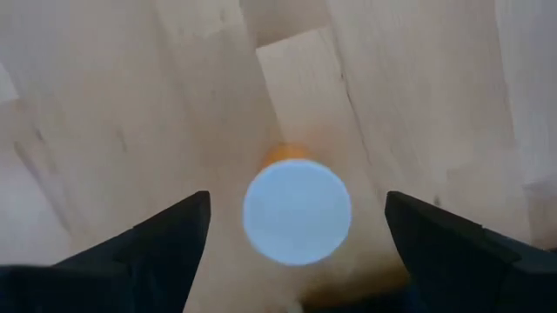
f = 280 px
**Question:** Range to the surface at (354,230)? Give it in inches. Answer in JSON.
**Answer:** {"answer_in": 7.3}

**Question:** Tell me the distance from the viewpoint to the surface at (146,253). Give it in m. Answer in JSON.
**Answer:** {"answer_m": 0.061}

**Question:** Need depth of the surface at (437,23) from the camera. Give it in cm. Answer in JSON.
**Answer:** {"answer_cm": 16.2}

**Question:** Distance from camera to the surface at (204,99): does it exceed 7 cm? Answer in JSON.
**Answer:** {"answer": true}

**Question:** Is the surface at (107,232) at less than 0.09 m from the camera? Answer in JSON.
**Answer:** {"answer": false}

